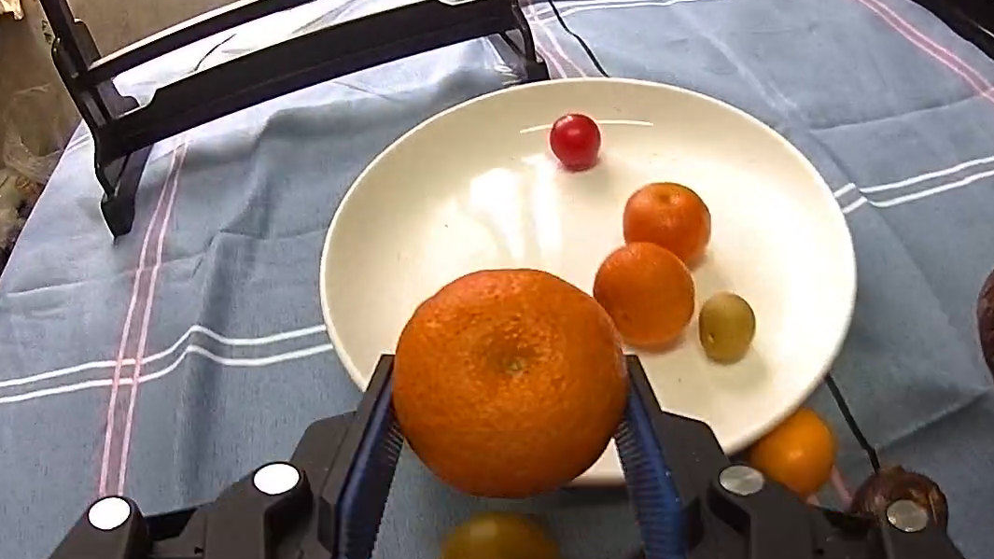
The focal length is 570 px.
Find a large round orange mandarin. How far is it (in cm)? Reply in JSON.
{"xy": [507, 384], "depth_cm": 9.3}
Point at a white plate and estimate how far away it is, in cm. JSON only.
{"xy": [470, 190], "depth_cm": 32.9}
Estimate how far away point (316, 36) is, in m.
0.405
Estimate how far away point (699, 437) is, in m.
0.089
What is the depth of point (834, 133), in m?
0.346
